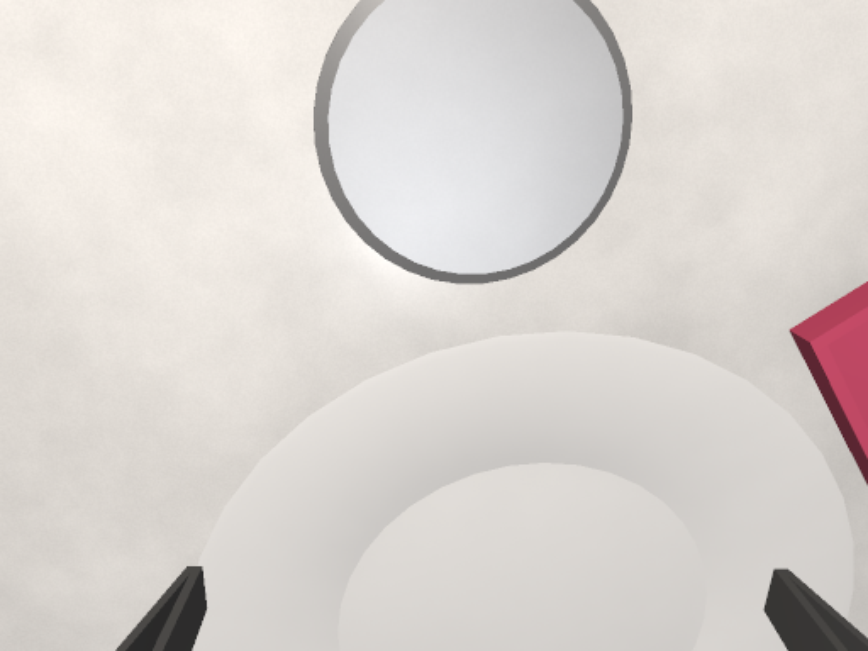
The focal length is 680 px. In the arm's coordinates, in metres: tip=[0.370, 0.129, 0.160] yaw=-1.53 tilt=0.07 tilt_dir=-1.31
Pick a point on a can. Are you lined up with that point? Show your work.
Can: at (472, 131)
Spot straight below the gripper: (436, 362)
Gap right in the picture ≈ 0.006 m
Gap up in the picture ≈ 0.074 m
Picture right, in the arm's axes = (cos(yaw), sin(yaw)) = (cos(-1.53), sin(-1.53)) = (0.041, -0.999)
Picture up, in the arm's axes = (-sin(yaw), cos(yaw)) = (0.999, 0.041)
Move = gap right × picture right + gap up × picture up = 0.006 × (0.041, -0.999) + 0.074 × (0.999, 0.041) = (0.074, -0.003) m
Target = tip + move = (0.370, 0.129) + (0.074, -0.003) = (0.444, 0.126) m
Length of the move = √(0.074² + (-0.003)²) = 0.074 m
Lined up (within 0.02 m)? 0.074 ≥ 0.02, so no
